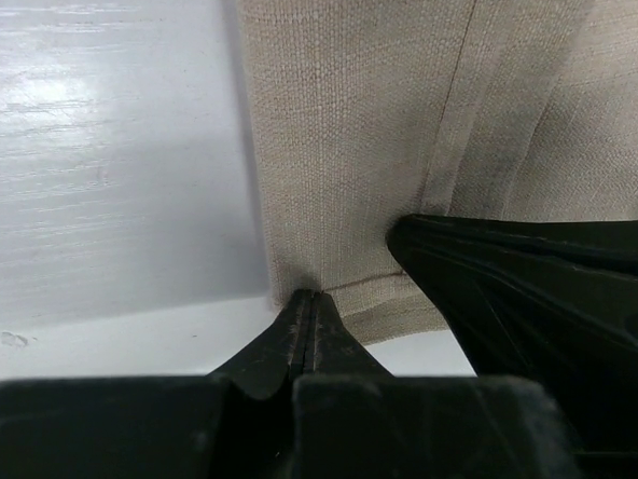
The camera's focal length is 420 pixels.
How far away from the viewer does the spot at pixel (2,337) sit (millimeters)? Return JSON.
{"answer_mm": 134}
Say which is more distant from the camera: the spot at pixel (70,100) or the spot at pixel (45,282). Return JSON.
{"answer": "spot at pixel (45,282)"}
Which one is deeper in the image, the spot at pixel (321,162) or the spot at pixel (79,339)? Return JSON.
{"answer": "spot at pixel (79,339)"}
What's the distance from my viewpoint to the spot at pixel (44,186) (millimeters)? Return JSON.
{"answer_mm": 109}
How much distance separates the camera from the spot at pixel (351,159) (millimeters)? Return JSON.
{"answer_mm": 122}
